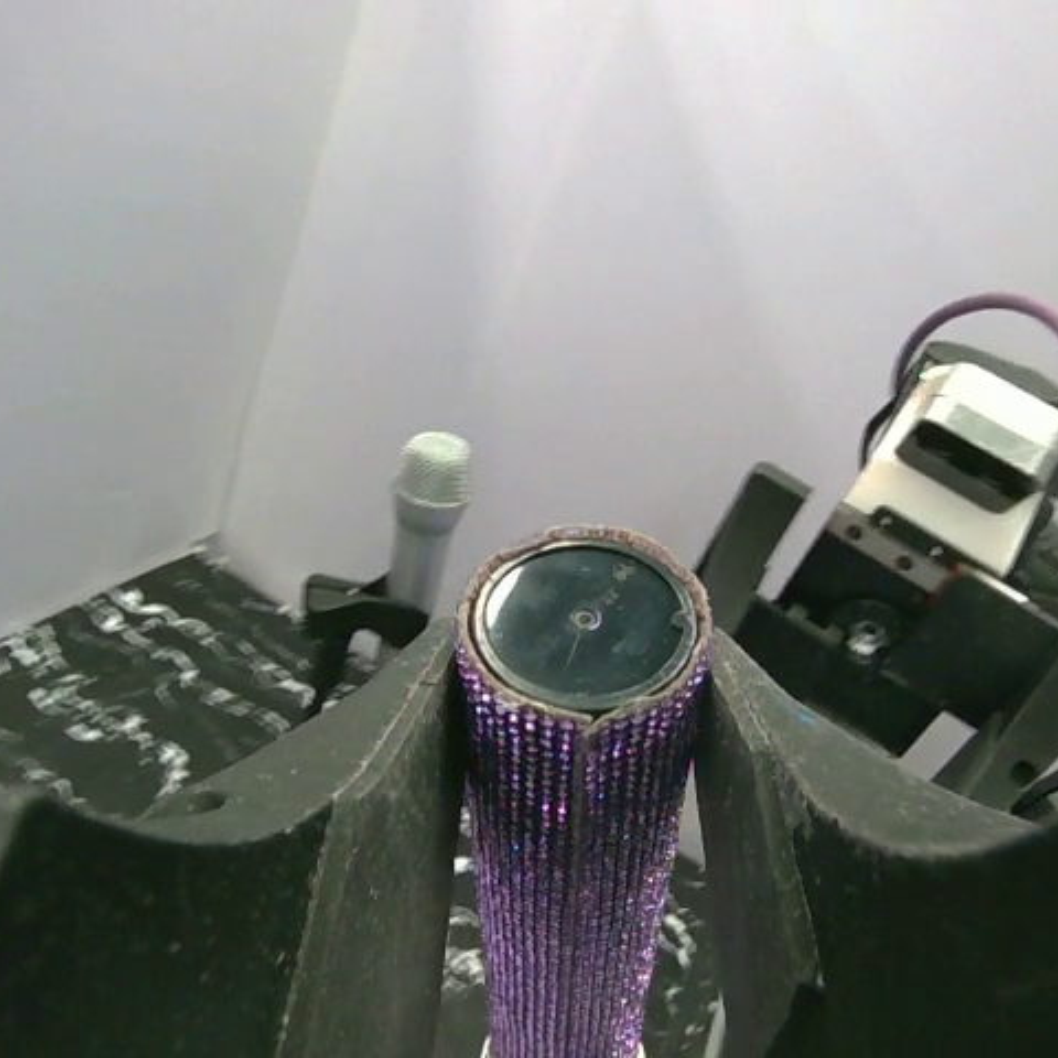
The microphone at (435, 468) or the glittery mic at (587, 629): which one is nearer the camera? the glittery mic
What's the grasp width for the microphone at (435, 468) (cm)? approximately 3.7 cm
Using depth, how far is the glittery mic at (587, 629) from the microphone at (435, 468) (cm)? approximately 40.1 cm
